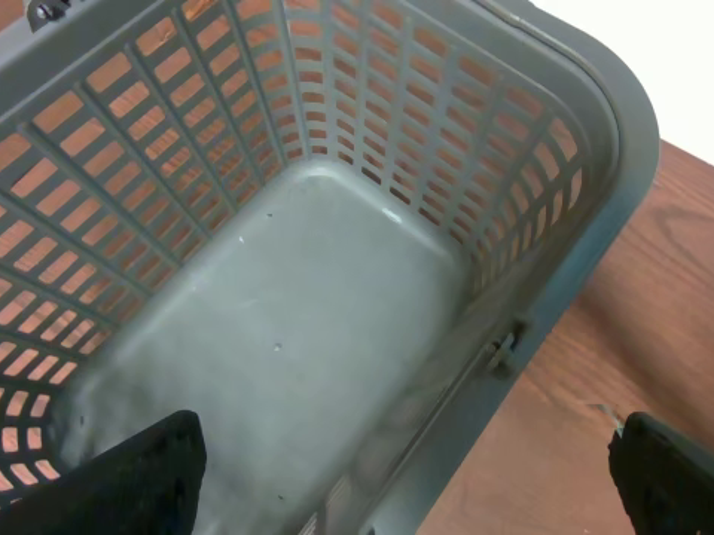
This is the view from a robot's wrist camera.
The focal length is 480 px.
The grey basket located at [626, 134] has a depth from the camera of 21.6 cm.
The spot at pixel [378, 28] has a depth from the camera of 30.5 cm.
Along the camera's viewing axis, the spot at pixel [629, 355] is 45.9 cm out.
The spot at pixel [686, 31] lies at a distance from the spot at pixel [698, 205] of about 19.2 cm.
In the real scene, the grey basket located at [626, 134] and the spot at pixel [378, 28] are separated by 16.9 cm, point to point.
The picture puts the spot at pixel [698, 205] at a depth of 51.4 cm.
